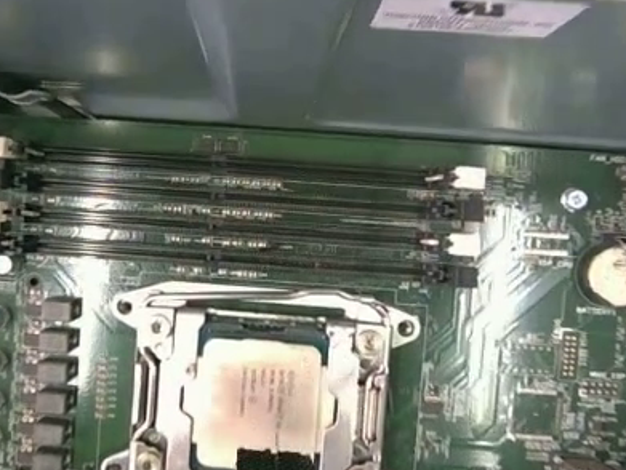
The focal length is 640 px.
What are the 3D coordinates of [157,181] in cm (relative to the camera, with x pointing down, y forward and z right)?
(-1.8, 21.2, -5.3)

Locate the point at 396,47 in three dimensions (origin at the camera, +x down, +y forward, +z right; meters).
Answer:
(-0.037, 0.126, 0.016)

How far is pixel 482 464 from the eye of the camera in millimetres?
223

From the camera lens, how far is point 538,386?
22.4cm

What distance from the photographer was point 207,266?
0.21 meters

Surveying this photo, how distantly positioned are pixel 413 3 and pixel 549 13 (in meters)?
0.02

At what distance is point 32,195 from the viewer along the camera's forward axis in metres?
0.20

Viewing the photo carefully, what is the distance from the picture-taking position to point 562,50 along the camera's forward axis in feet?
0.40

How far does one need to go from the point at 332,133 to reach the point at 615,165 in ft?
0.32

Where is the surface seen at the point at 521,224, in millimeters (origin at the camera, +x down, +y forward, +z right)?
(-3, 223, 70)

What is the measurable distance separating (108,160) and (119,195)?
13 mm

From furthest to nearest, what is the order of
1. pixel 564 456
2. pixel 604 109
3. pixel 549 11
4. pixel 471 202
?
pixel 564 456 > pixel 471 202 > pixel 604 109 > pixel 549 11

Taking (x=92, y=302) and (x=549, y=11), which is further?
(x=92, y=302)

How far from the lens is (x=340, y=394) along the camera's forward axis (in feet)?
0.69

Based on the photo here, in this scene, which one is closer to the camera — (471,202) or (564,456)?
(471,202)

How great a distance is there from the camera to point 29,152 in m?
0.20

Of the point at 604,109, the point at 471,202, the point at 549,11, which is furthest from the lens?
the point at 471,202

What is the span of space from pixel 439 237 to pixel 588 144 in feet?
0.19

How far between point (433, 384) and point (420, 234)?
0.05 metres

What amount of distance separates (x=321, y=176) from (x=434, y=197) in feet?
0.12

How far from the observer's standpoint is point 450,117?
193 millimetres

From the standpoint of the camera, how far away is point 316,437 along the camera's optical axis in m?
0.21

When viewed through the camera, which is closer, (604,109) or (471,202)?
(604,109)
